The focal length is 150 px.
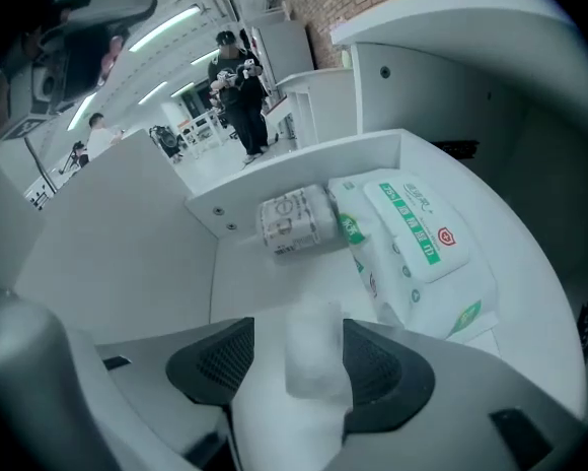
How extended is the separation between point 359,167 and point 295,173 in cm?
8.1

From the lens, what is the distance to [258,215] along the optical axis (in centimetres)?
17.7

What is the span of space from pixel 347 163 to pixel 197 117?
3.84 m

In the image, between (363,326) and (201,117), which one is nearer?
(363,326)

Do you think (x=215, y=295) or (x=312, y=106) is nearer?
(x=215, y=295)

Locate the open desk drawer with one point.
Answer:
(283, 181)

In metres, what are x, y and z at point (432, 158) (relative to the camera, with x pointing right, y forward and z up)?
(0.139, 0.114, 0.080)

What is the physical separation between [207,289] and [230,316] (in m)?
0.05

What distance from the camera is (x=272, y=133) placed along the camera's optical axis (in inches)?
88.11

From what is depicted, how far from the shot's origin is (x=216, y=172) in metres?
2.04

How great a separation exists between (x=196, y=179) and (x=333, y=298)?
8.994 ft

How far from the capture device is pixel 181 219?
167 millimetres

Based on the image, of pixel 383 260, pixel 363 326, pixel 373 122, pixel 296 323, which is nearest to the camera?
pixel 363 326

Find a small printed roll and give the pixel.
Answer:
[296, 221]

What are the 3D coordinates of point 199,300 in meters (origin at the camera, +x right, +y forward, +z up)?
(-0.119, 0.166, -0.080)

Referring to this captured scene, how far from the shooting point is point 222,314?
0.17 m

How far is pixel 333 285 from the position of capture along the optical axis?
0.15 meters

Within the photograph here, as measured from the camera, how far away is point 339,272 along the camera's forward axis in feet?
0.52

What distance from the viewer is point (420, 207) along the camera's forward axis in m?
0.10
